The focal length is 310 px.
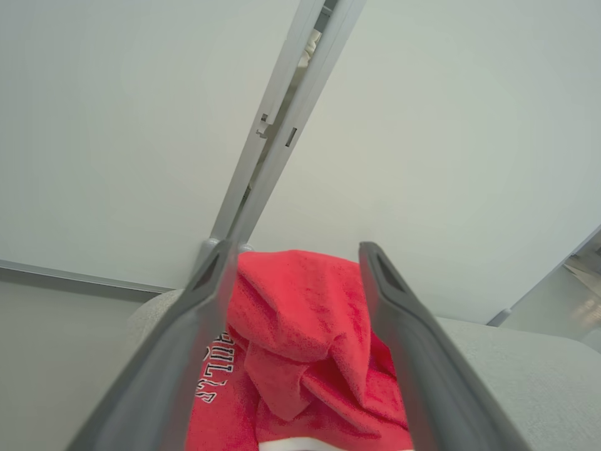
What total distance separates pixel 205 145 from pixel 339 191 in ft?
0.862

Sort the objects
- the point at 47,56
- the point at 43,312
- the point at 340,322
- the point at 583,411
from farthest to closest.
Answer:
the point at 43,312, the point at 583,411, the point at 47,56, the point at 340,322

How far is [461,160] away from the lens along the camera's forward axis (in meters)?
0.615

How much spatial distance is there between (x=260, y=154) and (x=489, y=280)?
753 mm

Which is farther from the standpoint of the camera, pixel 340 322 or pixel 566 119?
pixel 566 119

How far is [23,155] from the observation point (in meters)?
0.424

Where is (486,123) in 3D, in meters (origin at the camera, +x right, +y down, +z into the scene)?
(0.347, -0.191, 0.579)

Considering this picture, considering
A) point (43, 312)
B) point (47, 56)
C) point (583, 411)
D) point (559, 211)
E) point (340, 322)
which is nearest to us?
point (340, 322)

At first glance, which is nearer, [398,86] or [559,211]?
[398,86]

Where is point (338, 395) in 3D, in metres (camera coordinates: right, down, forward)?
(0.020, 0.090, 0.162)

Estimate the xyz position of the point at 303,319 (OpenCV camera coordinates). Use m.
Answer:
(0.001, 0.047, 0.155)

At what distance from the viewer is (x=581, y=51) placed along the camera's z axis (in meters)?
0.530

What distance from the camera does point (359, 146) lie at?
553mm

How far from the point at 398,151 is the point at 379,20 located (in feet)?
0.720

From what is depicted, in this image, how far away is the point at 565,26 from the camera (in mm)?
498

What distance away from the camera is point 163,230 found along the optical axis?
1.826 feet

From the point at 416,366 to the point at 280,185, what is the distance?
0.510 metres

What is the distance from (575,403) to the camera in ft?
1.463

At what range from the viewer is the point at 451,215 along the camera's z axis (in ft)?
2.289

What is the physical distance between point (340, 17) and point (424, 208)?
0.412m

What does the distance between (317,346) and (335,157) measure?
1.474 ft

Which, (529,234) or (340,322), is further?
(529,234)

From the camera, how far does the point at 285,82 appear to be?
46.8 cm
